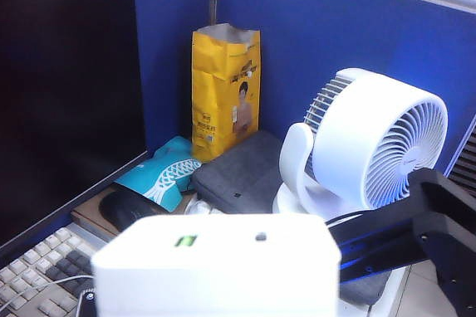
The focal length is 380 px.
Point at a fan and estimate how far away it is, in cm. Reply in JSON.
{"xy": [373, 129], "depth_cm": 49.4}
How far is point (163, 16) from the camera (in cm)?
73.2
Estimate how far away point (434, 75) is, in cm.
70.8
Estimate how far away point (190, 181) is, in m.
0.809
